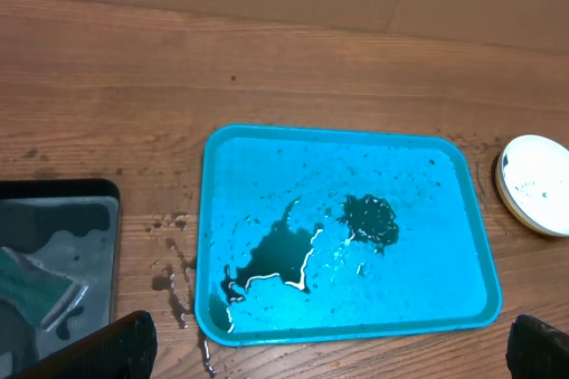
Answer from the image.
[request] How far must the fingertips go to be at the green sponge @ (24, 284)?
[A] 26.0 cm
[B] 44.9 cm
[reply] B
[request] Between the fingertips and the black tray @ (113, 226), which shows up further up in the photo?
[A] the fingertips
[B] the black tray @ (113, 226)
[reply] B
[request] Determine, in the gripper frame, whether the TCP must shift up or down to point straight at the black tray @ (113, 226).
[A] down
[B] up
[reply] A
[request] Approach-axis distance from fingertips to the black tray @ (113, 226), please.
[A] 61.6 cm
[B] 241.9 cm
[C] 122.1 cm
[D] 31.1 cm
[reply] D
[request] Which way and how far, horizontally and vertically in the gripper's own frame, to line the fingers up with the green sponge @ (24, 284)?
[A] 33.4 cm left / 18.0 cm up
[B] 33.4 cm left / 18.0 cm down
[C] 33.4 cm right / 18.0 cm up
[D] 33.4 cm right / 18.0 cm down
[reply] B
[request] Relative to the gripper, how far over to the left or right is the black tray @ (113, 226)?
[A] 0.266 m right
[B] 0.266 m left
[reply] B
